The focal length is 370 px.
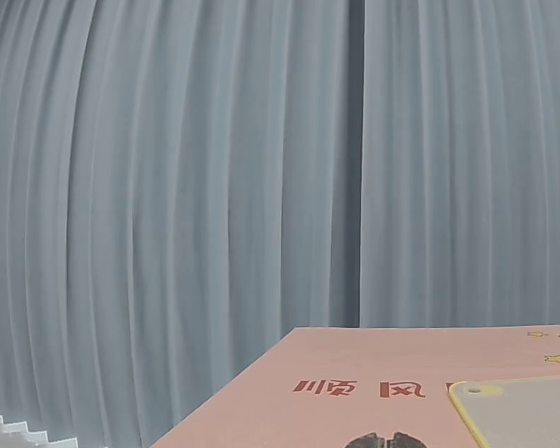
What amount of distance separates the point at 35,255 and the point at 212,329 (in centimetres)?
92.7

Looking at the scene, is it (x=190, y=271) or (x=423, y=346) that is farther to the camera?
(x=190, y=271)

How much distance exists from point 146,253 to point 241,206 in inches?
16.58

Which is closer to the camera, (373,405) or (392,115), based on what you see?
(373,405)

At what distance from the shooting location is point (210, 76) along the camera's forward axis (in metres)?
1.398

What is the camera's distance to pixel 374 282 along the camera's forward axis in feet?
3.683

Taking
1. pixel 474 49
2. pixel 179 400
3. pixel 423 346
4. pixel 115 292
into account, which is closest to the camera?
pixel 423 346

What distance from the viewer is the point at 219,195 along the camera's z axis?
4.369 ft

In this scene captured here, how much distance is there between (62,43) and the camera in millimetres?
1663

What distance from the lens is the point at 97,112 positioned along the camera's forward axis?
1.528m

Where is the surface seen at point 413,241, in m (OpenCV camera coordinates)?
(0.422, 0.052, 1.127)

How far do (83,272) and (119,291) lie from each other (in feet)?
0.657

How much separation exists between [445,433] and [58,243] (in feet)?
5.504

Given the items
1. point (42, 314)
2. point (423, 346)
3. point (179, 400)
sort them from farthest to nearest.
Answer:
point (42, 314)
point (179, 400)
point (423, 346)

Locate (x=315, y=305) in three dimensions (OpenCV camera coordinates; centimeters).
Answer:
(10.9, 26.5, 118.5)

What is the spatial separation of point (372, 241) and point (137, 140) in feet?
3.200

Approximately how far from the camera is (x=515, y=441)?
210 mm

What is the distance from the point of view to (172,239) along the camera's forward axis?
1363 mm

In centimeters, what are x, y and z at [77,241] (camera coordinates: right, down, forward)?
(-85.1, 5.9, 150.6)

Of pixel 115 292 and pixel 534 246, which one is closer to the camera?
pixel 534 246

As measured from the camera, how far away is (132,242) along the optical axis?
1.409m

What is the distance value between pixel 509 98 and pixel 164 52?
4.370 feet

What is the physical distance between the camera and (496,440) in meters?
0.217
